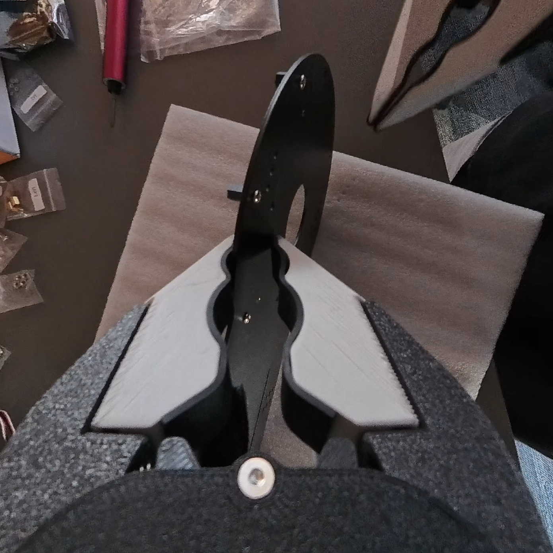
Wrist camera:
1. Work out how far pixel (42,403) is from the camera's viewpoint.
about 6.5 cm
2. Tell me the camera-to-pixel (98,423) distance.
about 6.2 cm
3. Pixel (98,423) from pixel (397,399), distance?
about 6.1 cm
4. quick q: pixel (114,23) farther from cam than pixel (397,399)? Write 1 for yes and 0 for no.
1
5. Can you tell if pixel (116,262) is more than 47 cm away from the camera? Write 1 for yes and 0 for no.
0
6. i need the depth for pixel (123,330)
about 8.3 cm
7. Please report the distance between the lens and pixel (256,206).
about 12.3 cm
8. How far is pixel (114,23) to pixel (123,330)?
about 31.2 cm
